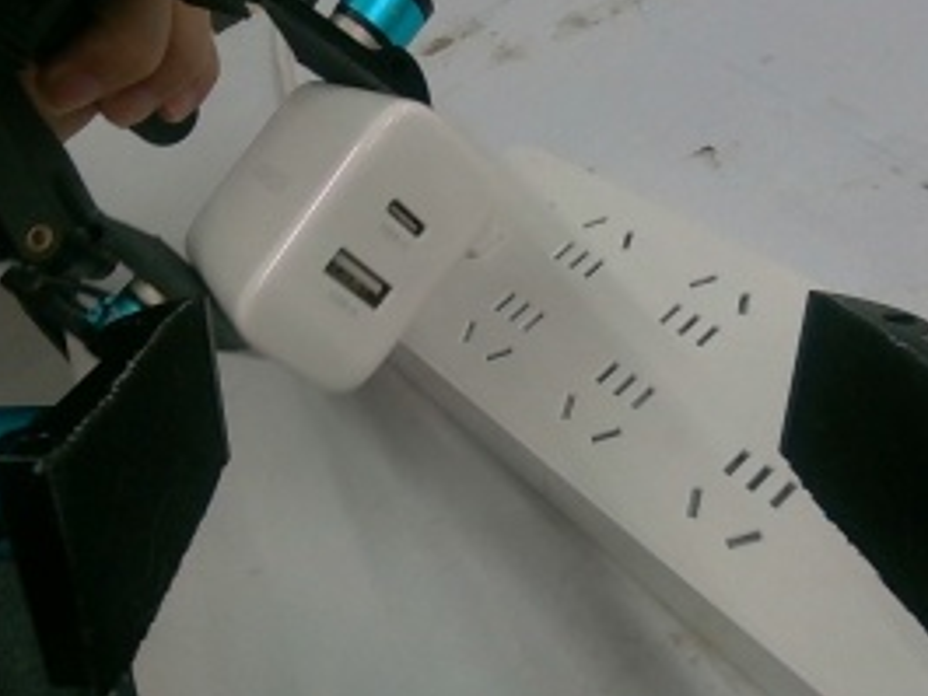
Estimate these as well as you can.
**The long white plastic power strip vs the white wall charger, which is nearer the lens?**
The white wall charger.

